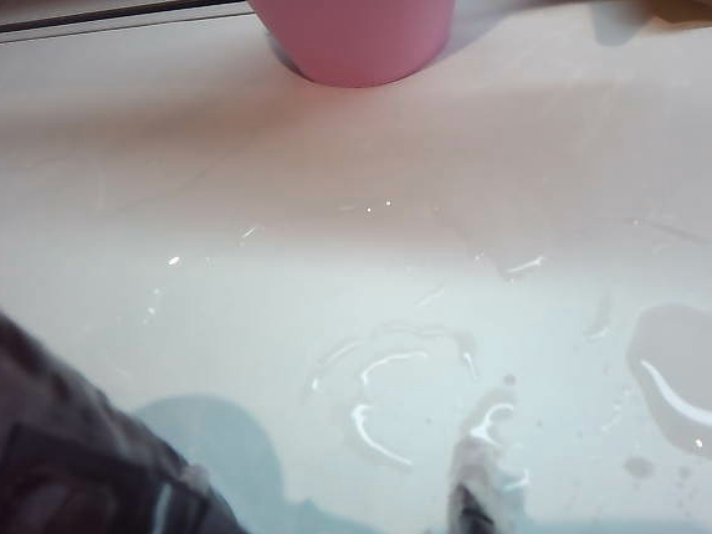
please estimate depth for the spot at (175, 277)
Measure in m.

Maybe 0.22m.

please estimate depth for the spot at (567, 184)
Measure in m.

Maybe 0.19m.

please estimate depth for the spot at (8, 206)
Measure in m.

Maybe 0.30m.

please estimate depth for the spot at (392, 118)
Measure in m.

Maybe 0.25m.

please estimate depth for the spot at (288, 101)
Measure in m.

Maybe 0.29m.

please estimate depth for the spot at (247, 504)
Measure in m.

Maybe 0.15m.

